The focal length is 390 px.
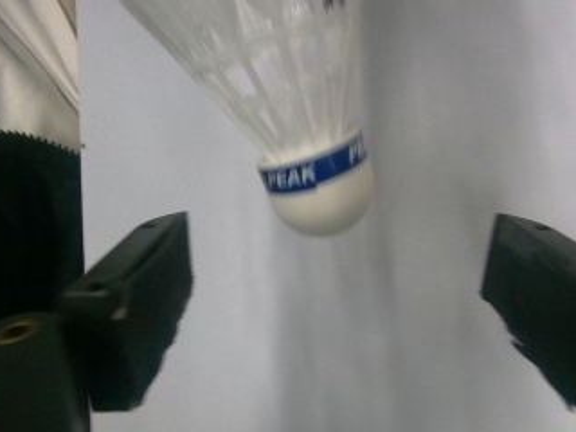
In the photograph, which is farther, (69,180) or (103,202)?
(69,180)

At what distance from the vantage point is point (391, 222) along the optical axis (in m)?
0.190

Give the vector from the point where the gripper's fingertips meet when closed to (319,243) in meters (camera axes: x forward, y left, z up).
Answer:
(0.077, -0.004, -0.007)

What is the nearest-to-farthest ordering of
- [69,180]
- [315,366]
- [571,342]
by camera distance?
[571,342]
[315,366]
[69,180]

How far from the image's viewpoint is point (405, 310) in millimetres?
186

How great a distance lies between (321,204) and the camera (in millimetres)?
84

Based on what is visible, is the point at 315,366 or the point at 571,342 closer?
the point at 571,342

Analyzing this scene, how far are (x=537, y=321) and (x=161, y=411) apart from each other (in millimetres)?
165

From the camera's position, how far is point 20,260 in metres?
0.193

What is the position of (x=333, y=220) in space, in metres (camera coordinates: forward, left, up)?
(0.087, -0.010, -0.001)

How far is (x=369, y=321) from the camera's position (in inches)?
7.32

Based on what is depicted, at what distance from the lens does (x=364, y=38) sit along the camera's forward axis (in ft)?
0.654

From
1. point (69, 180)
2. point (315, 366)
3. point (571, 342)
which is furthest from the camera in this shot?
point (69, 180)

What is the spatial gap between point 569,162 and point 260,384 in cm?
19.0

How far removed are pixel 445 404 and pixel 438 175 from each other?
11.0 cm

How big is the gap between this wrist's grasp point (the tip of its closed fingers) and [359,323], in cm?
8.9

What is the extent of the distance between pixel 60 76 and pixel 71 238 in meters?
0.107

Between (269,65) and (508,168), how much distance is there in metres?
0.162

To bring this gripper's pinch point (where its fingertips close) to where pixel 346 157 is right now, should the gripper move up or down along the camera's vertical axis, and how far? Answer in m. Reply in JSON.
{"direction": "up", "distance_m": 0.019}

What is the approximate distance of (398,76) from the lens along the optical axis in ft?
0.649

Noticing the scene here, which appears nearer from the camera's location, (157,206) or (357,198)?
(357,198)

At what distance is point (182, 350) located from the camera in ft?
0.601

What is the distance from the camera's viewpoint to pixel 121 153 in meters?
0.192

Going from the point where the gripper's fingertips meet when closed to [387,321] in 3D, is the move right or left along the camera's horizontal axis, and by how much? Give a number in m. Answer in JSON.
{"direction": "right", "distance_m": 0.036}

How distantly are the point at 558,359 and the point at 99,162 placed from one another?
192 mm

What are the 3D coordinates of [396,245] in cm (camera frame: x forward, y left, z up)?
(18.9, -5.3, -1.4)

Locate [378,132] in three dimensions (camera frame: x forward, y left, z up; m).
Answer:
(0.195, -0.046, 0.042)
